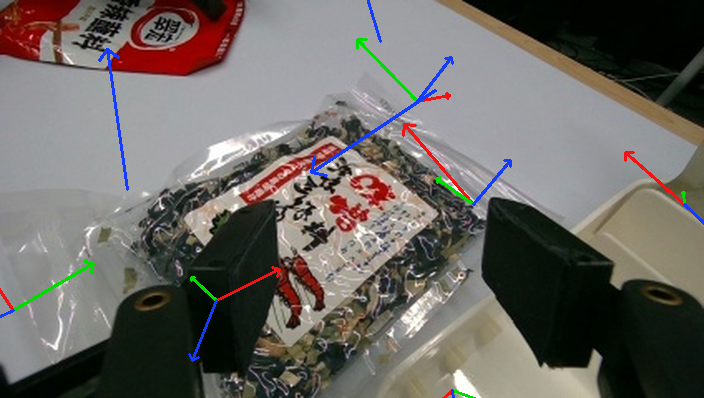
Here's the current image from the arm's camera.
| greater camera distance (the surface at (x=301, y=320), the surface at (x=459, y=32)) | The surface at (x=459, y=32). |
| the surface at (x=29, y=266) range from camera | 19.7 centimetres. |
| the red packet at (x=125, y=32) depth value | 35.9 centimetres. |
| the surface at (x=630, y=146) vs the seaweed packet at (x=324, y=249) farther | The surface at (x=630, y=146). |
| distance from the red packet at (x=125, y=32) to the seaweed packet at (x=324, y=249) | 32.7 centimetres. |
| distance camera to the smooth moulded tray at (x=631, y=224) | 20.0 centimetres. |
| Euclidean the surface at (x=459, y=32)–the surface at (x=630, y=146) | 21.6 centimetres. |
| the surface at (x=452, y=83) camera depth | 34.7 centimetres. |
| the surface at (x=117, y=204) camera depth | 22.8 centimetres. |
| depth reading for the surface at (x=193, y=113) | 29.4 centimetres. |
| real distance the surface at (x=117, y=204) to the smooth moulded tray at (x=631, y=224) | 30.7 centimetres. |
